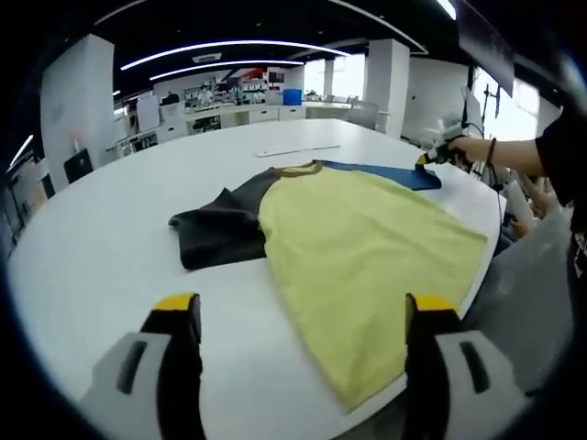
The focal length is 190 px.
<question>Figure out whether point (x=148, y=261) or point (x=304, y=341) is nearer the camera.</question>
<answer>Point (x=304, y=341).</answer>
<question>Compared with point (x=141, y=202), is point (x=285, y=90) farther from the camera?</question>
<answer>Yes.</answer>
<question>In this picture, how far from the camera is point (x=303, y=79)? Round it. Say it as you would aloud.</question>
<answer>Five hundred twenty-seven centimetres.</answer>
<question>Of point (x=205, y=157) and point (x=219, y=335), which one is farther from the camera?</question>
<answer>Point (x=205, y=157).</answer>
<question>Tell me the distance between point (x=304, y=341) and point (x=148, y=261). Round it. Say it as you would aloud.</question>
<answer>Twenty-four centimetres.</answer>
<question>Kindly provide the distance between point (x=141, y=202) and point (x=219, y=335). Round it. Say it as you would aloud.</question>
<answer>Forty centimetres.</answer>
